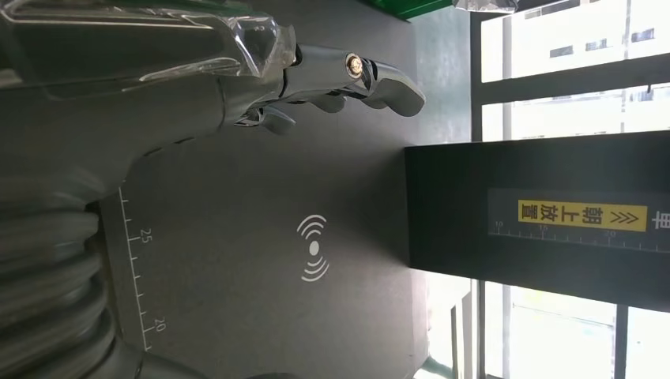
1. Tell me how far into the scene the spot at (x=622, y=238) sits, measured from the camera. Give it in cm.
27.4 centimeters.
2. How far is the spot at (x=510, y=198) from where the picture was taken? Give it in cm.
32.7 centimeters.
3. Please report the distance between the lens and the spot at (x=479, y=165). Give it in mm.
344 millimeters.
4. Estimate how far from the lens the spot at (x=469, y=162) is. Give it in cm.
35.1 centimeters.
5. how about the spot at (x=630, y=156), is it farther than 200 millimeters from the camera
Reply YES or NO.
YES.
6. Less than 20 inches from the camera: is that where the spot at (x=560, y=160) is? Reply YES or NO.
YES.
